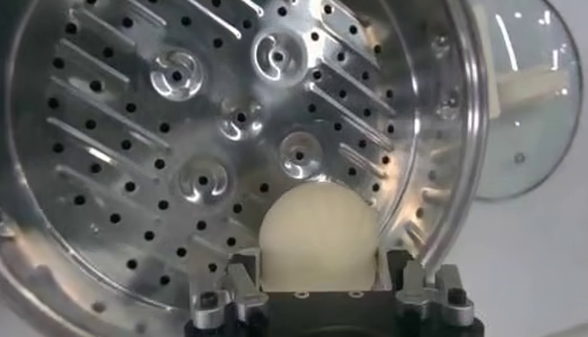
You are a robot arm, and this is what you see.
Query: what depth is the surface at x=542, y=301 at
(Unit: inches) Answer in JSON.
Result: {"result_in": 21.3}
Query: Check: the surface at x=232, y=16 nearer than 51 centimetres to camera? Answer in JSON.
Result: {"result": true}
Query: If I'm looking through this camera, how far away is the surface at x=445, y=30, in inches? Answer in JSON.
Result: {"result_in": 9.4}
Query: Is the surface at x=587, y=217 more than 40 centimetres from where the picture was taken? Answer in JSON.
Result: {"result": true}
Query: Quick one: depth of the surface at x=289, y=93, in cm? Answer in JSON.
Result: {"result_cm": 27.3}
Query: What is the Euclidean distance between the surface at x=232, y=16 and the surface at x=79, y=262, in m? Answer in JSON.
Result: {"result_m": 0.191}
